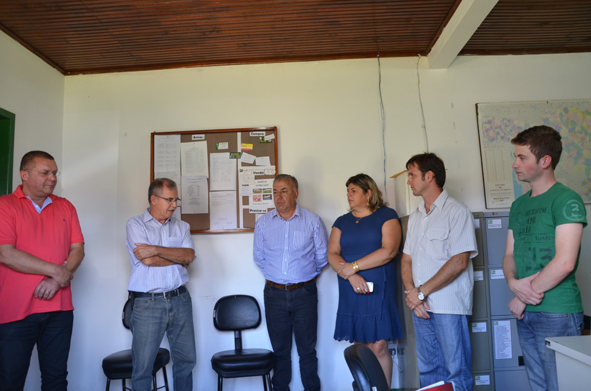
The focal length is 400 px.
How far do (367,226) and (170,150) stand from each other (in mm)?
1920

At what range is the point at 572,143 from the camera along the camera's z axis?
3588 mm

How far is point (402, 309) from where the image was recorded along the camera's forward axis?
3.15m

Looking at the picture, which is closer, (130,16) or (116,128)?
(130,16)

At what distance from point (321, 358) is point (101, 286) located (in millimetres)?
2029

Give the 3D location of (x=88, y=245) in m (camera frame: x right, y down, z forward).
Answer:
(-1.85, 0.45, 3.62)

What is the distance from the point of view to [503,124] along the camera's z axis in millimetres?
3625

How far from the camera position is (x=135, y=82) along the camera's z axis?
379cm

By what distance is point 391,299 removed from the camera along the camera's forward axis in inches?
112

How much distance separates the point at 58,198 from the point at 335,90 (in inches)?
94.5

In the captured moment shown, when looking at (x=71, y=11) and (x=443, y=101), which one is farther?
(x=443, y=101)

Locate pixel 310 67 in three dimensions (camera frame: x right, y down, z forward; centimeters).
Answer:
(14, -119, 374)

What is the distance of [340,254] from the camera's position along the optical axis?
120 inches

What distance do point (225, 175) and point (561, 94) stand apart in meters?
3.13

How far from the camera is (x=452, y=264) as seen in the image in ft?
7.84

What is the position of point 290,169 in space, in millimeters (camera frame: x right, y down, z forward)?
(-44, -235, 3621)

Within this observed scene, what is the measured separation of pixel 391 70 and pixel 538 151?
6.52 ft

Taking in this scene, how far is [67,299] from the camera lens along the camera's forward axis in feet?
8.39

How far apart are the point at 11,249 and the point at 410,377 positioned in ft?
9.30

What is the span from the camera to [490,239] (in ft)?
9.84
